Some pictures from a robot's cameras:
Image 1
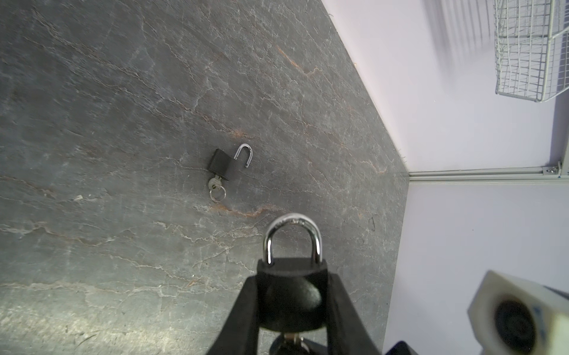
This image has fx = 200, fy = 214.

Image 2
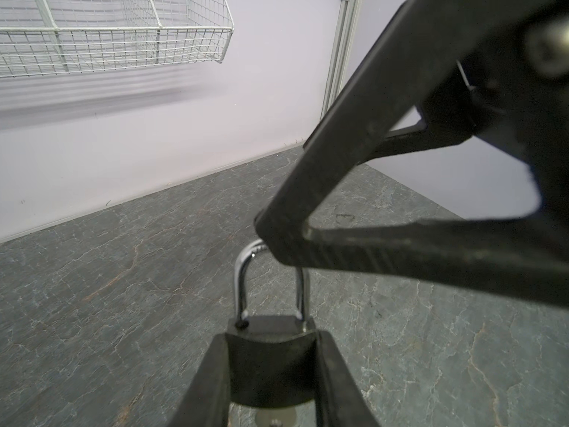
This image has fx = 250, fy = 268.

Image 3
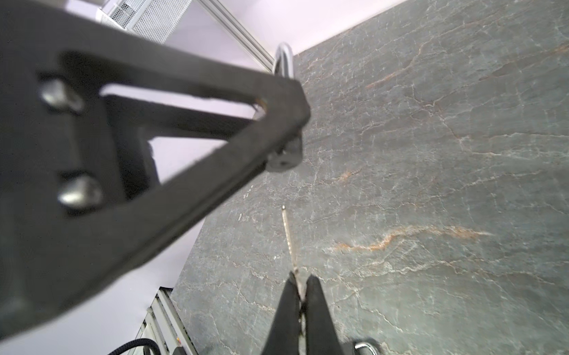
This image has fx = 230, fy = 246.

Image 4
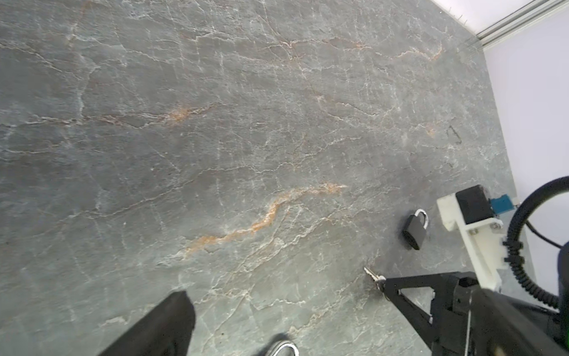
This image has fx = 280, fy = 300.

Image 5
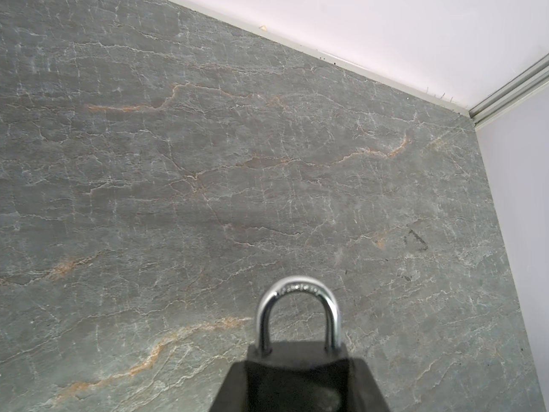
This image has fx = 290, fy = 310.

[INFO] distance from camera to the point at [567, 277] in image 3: 162 millimetres.
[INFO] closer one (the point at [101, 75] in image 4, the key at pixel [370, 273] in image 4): The point at [101, 75] in image 4.
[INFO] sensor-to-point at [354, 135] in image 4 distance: 346 millimetres.
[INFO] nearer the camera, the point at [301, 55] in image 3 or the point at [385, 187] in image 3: The point at [385, 187] in image 3.
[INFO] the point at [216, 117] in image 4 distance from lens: 264 millimetres.
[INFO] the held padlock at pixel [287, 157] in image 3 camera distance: 85 millimetres.
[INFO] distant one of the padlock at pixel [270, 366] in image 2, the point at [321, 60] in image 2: The point at [321, 60] in image 2.
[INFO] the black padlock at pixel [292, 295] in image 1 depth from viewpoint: 82 millimetres.
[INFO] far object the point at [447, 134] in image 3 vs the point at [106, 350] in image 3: The point at [106, 350] in image 3.
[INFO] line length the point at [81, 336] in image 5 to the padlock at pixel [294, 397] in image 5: 264 millimetres.
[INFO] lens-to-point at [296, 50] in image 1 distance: 374 millimetres.
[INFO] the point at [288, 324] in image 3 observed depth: 72 millimetres.
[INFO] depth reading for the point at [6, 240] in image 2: 405 millimetres.
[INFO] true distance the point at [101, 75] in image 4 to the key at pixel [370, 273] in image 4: 305 millimetres.
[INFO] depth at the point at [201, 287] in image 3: 525 millimetres.
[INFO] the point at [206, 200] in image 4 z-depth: 248 millimetres.
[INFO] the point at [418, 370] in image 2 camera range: 340 millimetres.
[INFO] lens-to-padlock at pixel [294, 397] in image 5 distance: 81 millimetres.
